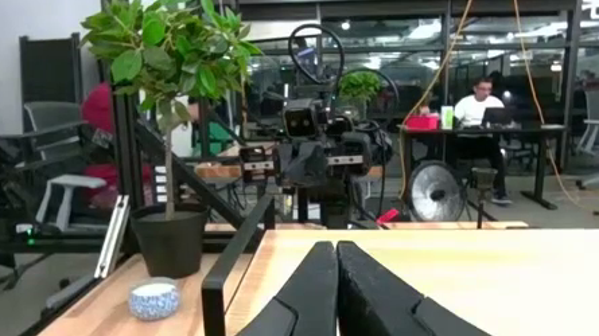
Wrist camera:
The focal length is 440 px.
Determine whether the point at column 264, row 23 is located at a distance greater than 6.8 metres from the camera. Yes or no?
No
Determine whether the point at column 592, row 249 is located at a distance greater than 0.26 metres from the camera. Yes or no?
Yes
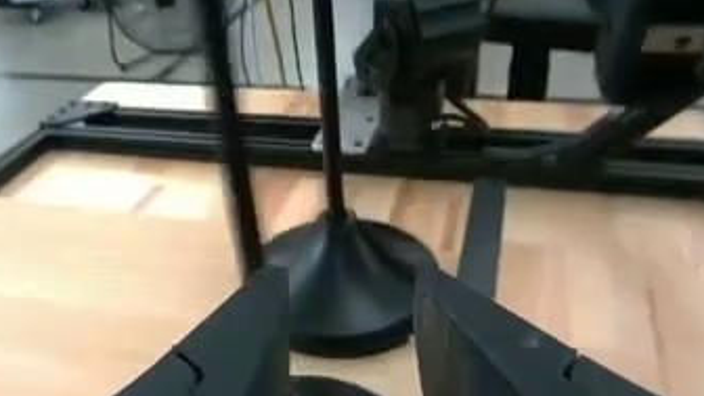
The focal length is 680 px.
Determine whether the point at column 589, row 242 is located at a distance greater than 1 metre from the camera. Yes or no?
No
Determine whether the point at column 652, row 380 is located at a distance greater than 0.2 metres from the camera. Yes or no?
Yes
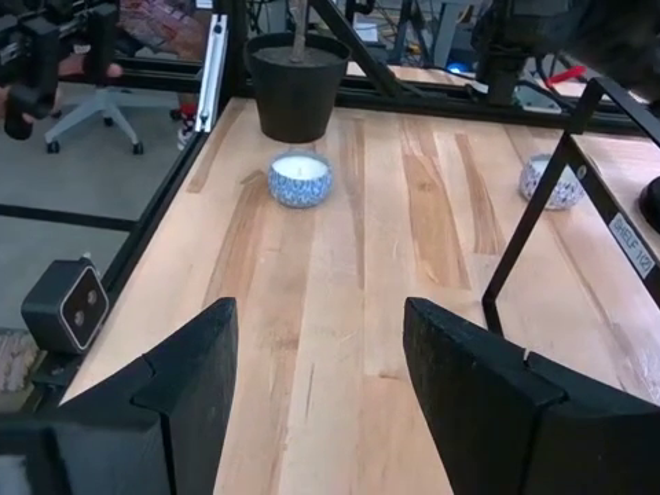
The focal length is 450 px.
Determine whether the point at column 572, row 36 is located at a distance greater than 0.24 metres from the camera. Yes or no?
Yes
Determine whether the point at column 36, row 224 is located at a distance greater than 2 metres from the camera. Yes or no?
No
